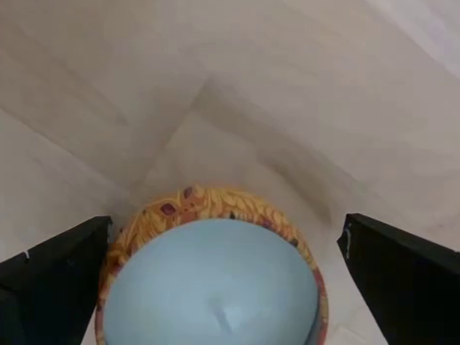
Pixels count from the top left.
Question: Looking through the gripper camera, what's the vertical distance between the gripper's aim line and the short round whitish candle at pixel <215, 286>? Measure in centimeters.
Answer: 0.5 cm down

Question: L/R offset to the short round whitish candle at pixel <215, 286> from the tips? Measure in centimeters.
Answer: 0.5 cm left

